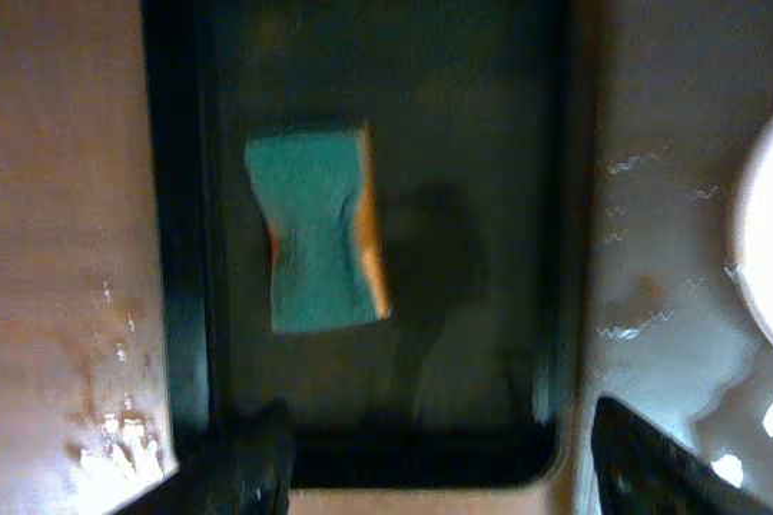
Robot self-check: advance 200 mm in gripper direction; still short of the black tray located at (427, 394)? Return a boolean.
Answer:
false
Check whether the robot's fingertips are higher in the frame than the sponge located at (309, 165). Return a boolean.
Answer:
false
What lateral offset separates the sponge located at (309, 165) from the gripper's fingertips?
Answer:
66 mm to the left
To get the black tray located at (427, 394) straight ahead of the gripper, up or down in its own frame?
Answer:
down
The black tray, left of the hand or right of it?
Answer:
left
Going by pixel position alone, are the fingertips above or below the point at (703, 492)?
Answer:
above
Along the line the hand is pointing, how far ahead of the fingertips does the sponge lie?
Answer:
148 mm
